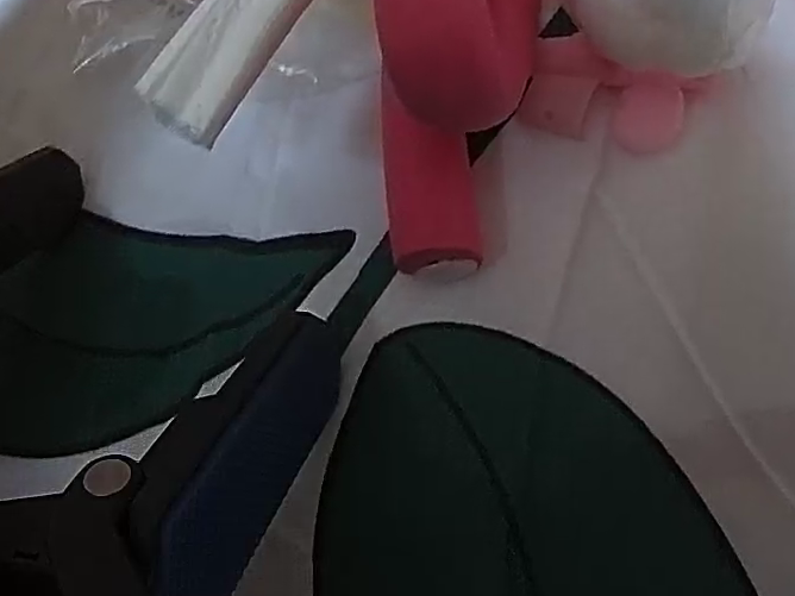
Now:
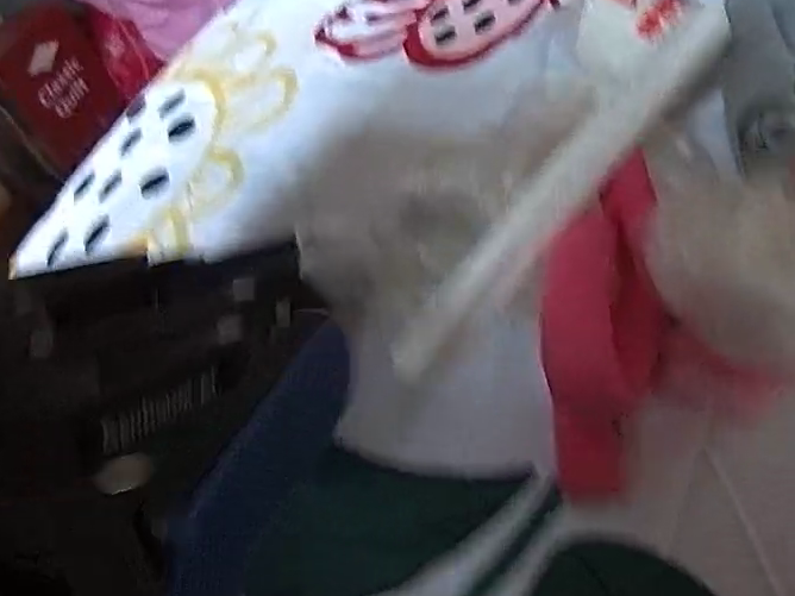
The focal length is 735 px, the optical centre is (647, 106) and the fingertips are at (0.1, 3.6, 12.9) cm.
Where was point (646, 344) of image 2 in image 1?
[519, 34]
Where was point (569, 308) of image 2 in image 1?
out of view
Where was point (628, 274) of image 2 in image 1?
out of view
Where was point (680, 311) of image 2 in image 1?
out of view
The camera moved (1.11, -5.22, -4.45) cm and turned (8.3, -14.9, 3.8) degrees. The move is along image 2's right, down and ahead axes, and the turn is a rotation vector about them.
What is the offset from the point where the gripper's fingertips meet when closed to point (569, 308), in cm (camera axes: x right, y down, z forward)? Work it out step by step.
In image 1: out of view, so can't triangulate
Estimated depth ≈ 16.0 cm
Right of the camera = (x - centre x) · depth / focal length = (569 - 647) · 16.0 / 735 = -1.7 cm
Down from the camera = (y - centre y) · depth / focal length = (308 - 106) · 16.0 / 735 = 4.4 cm
Offset = (right, down, depth) - fingertips = (-1.7, 4.4, 16.0) - (0.1, 3.6, 12.9) = (-1.8, 0.8, 3.1) cm
Between the fingers? no
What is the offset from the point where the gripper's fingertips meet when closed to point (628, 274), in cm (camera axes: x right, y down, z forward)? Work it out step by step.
In image 1: out of view, so can't triangulate
Estimated depth ≈ 17.8 cm
Right of the camera = (x - centre x) · depth / focal length = (628 - 647) · 17.8 / 735 = -0.5 cm
Down from the camera = (y - centre y) · depth / focal length = (274 - 106) · 17.8 / 735 = 4.1 cm
Offset = (right, down, depth) - fingertips = (-0.5, 4.1, 17.8) - (0.1, 3.6, 12.9) = (-0.6, 0.5, 4.9) cm
Between the fingers? no
